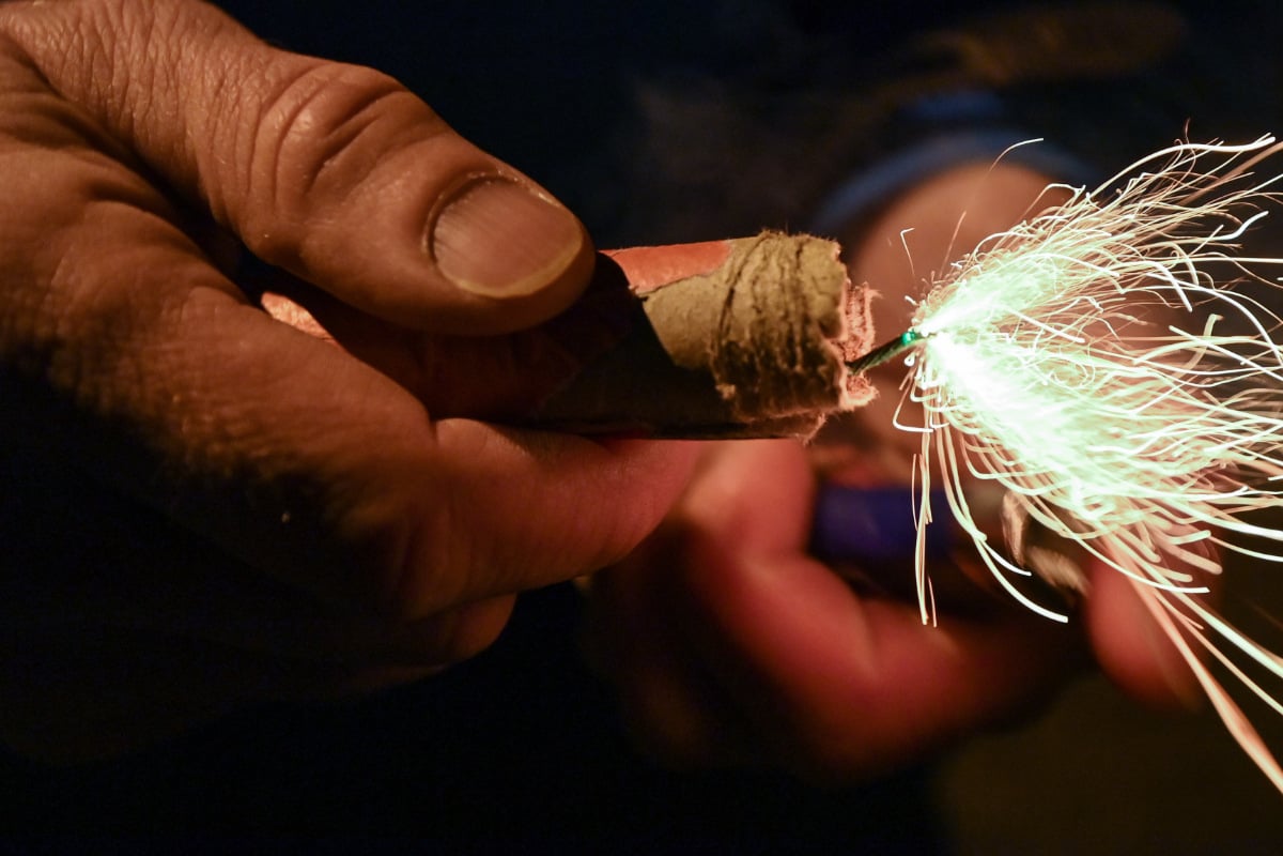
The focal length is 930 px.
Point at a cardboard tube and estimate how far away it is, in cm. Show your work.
Location: (646, 346)
Endpoints: (271, 315), (871, 335)
Span in pixels = √((871 - 271)² + (335 - 315)²) = 600 px
Physical span ≈ 6.6 cm
Distance = focal length × physical span / span in pixels = 930 × 6.6 / 600 = 10.2 cm
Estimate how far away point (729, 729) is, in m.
0.150
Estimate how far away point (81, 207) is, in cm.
9.6
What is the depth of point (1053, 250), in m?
0.122
